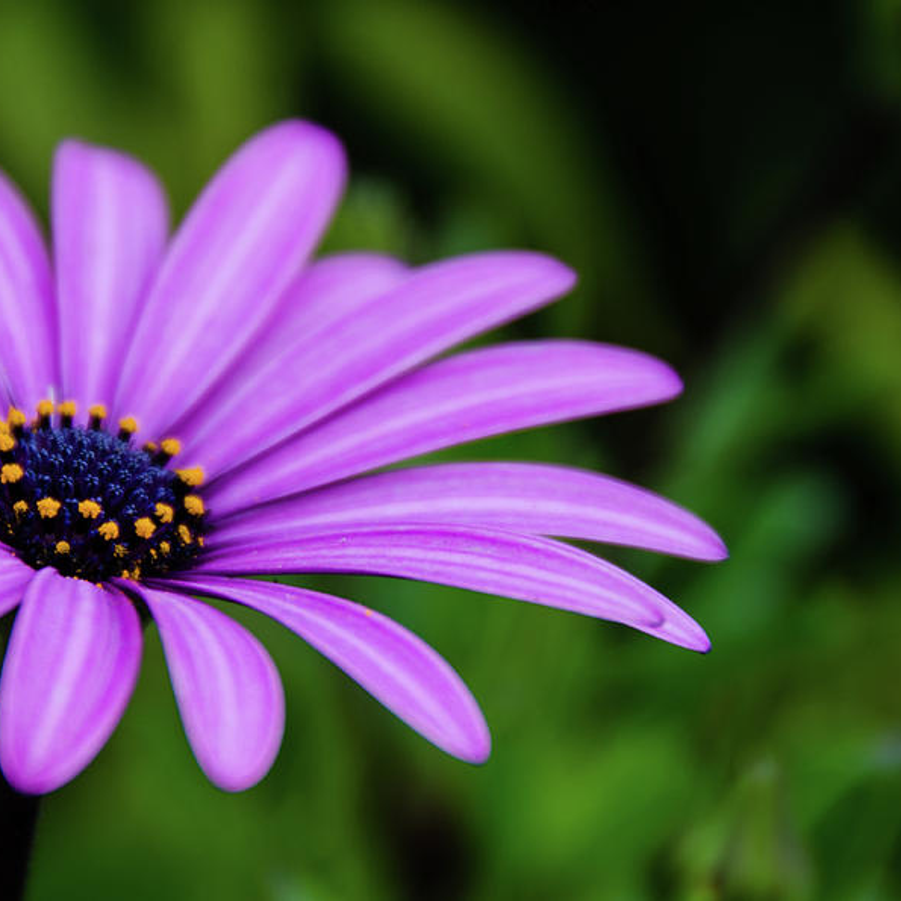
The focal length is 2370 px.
farther from lens, the purple petal at (473, 571) or the flower disc florets at (87, 495) ... the flower disc florets
longest extent of the purple petal at (473, 571) ... 0.024 m
estimated 3D distance, the flower disc florets at (87, 495) to the purple petal at (473, 571) ... 0.030 m
